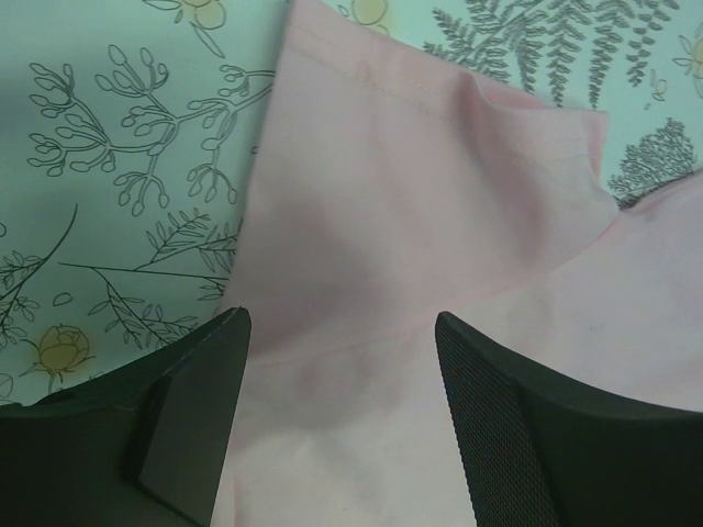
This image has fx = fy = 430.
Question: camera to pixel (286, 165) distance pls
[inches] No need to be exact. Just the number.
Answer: 6

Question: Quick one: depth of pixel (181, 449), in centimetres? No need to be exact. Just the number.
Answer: 9

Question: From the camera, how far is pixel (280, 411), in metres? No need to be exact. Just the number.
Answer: 0.19

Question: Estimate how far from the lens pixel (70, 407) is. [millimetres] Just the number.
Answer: 64

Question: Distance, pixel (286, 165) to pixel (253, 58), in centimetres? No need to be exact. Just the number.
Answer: 4

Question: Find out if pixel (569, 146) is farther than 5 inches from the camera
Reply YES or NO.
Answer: YES

